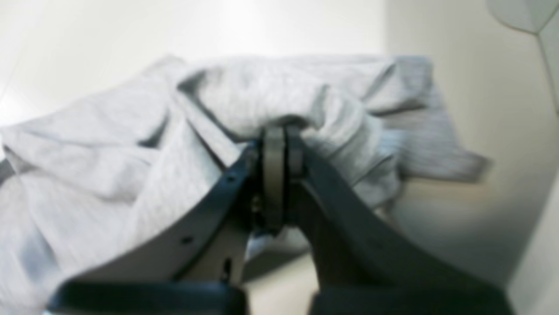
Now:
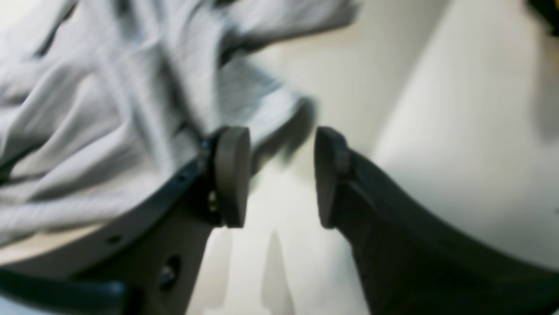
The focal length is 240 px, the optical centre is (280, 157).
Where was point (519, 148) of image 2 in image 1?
out of view
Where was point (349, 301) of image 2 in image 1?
out of view
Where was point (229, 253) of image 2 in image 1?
out of view
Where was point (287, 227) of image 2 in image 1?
out of view
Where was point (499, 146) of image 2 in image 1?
out of view
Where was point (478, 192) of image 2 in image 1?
out of view
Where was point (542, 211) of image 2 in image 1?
out of view
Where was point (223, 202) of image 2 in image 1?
on the gripper
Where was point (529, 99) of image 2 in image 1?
out of view
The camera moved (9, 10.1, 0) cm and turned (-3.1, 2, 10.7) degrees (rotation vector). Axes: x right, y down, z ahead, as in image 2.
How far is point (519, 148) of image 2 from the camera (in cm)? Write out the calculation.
In image 1: out of view, so can't triangulate
Depth by eye ~ 19.1 cm
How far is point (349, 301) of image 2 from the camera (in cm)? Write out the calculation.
In image 1: out of view, so can't triangulate
Depth by eye ~ 17.3 cm
